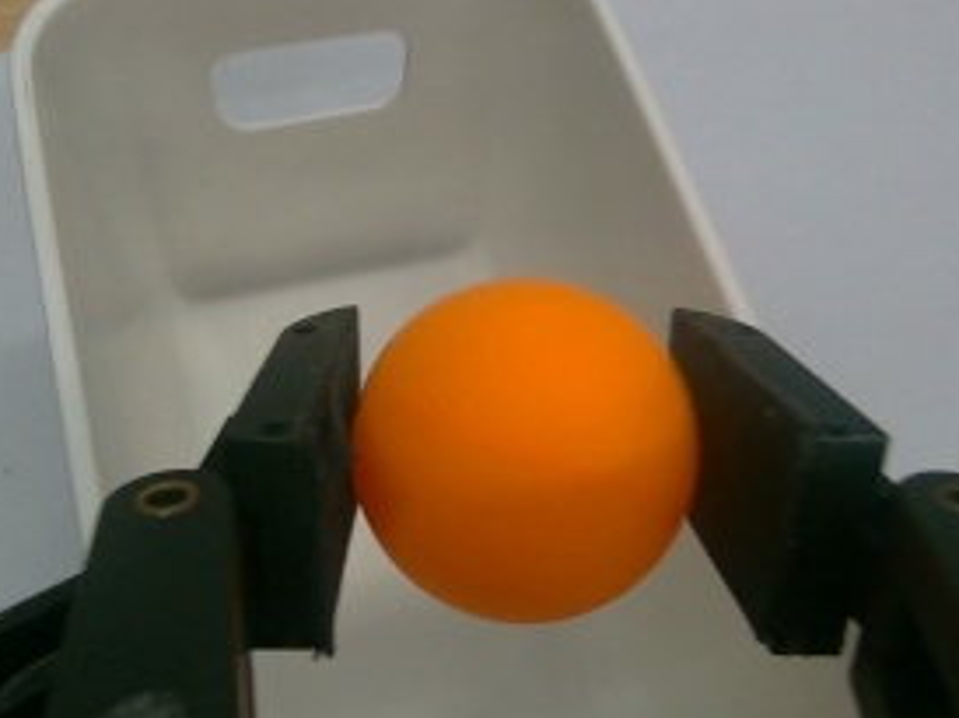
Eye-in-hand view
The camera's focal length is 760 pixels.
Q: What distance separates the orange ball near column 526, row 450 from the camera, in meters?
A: 0.08 m
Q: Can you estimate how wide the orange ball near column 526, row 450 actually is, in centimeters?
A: 4 cm
